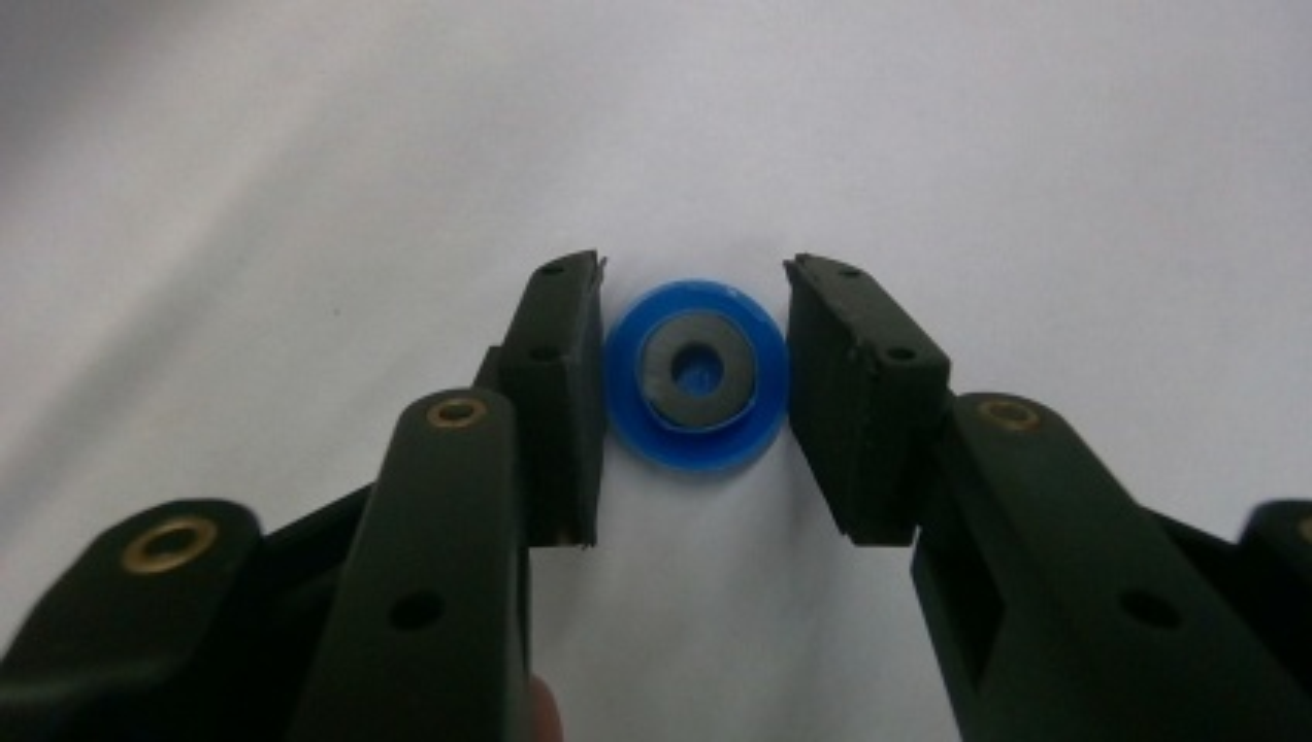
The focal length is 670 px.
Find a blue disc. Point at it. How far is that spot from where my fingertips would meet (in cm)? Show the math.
Where the fingertips would meet: at (685, 342), depth ≈ 10.8 cm
Blue disc: at (685, 446), depth ≈ 10.6 cm
Forward = object depth - fingertip depth = 10.6 - 10.8 = -0.2 cm
Right of the fingertips ≈ 0.0 cm
Down from the fingertips ≈ 1.6 cm
Total distance = sqrt(forward^2 + right^2 + down^2) = sqrt((-0.2)^2 + 0.0^2 + 1.6^2) = 1.6 cm
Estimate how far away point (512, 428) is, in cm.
7.4
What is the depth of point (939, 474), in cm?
7.7
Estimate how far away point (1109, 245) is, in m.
0.119
